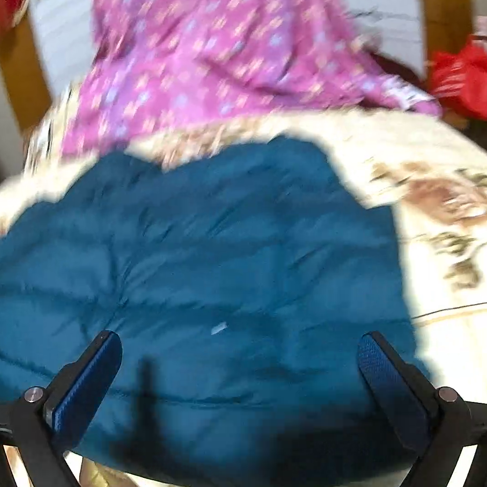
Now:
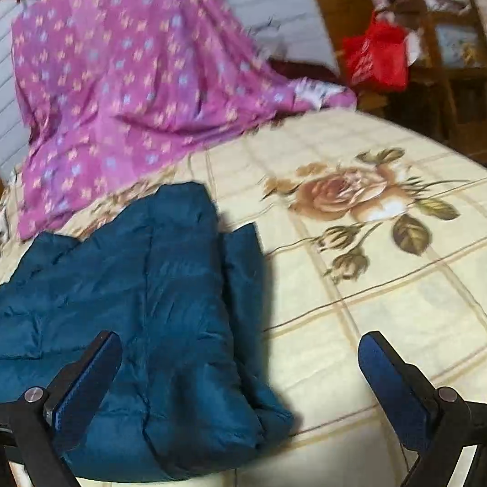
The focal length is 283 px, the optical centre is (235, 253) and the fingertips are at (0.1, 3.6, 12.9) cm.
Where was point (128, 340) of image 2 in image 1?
[267, 307]
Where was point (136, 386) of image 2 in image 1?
[284, 369]
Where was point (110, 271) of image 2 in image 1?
[234, 211]
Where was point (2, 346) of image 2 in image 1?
[53, 276]
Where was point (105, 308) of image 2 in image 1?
[234, 256]
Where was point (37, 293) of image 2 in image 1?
[120, 215]
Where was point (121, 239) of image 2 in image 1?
[231, 179]
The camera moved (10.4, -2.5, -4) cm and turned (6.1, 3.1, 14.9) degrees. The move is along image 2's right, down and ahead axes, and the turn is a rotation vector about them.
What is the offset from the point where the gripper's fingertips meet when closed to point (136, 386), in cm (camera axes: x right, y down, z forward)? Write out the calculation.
In image 1: (284, 369)
Lens distortion: too large to triangulate
Depth by eye: about 16.1 cm
Right of the camera: about -6.4 cm
Down from the camera: about 8.6 cm
From the fingertips = (right, down, depth) - fingertips = (-6.4, 8.6, 16.1) - (0.1, 3.6, 12.9) = (-6.5, 5.0, 3.2) cm
Would closing now pinch that exact spot? no
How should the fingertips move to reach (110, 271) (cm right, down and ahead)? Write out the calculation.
In image 1: (234, 211)
Lens distortion: too large to triangulate
Depth by eye: about 25.8 cm
Right of the camera: about -12.2 cm
Down from the camera: about 1.8 cm
From the fingertips = (right, down, depth) - fingertips = (-12.2, 1.8, 25.8) - (0.1, 3.6, 12.9) = (-12.3, -1.8, 12.9) cm
Would closing now pinch that exact spot? no
